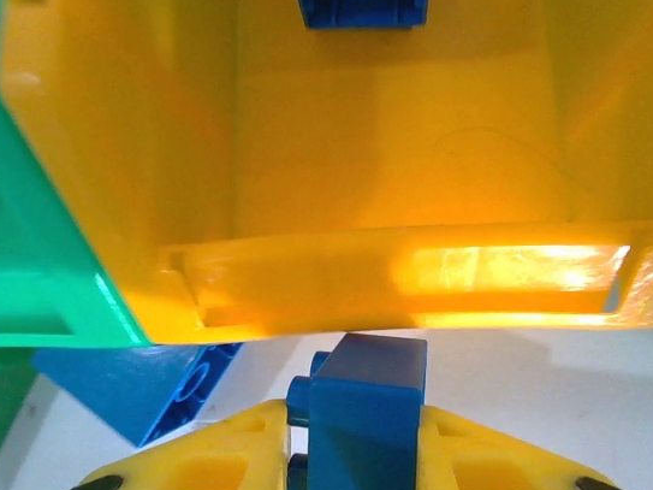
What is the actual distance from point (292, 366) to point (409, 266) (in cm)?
6.8

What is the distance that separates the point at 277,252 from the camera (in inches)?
3.68

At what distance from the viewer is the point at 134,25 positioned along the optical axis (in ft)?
0.307

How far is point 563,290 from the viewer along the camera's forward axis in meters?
0.095

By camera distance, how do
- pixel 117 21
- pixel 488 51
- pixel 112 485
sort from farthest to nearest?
pixel 488 51, pixel 117 21, pixel 112 485

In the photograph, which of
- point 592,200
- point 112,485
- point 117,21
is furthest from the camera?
point 592,200

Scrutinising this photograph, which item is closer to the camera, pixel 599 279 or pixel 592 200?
pixel 599 279

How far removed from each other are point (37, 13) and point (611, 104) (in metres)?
0.120

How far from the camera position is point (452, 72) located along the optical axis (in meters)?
0.145

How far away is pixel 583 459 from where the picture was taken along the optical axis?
0.429ft

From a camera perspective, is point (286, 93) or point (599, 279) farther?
point (286, 93)

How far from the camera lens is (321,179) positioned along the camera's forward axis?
145 mm

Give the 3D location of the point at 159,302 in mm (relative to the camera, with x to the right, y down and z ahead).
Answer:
(-34, 12, 99)

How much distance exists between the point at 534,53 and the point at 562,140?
29mm

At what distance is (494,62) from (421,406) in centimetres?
11.1

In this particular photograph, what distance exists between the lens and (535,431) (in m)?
0.134

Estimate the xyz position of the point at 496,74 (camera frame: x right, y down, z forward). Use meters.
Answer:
(0.052, -0.053, 0.143)

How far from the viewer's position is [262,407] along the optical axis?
0.288 ft

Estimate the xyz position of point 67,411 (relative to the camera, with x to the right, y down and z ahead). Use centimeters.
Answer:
(-8.4, 5.4, 15.6)

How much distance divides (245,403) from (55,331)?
60 mm

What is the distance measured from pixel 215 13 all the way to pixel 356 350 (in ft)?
0.342

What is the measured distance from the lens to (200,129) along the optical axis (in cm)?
12.3

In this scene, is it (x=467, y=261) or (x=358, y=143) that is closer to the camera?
(x=467, y=261)
